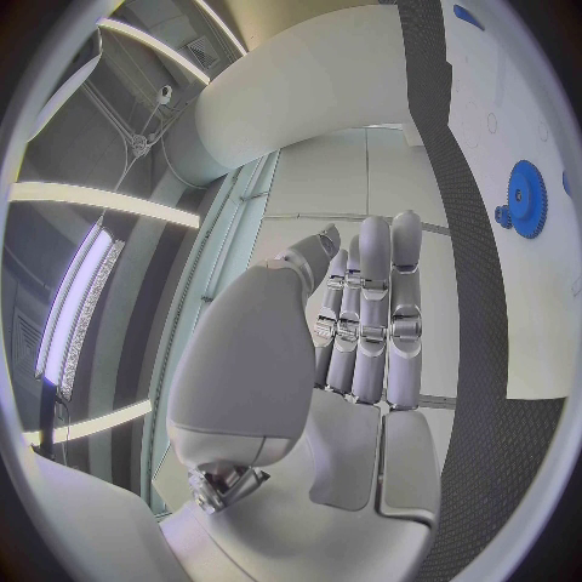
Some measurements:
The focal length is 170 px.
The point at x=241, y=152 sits 1.34 meters from the camera.
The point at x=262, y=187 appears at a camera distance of 2.05 meters.
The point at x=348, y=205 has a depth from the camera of 1.11 meters.
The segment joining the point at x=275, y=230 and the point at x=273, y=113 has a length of 0.78 meters.
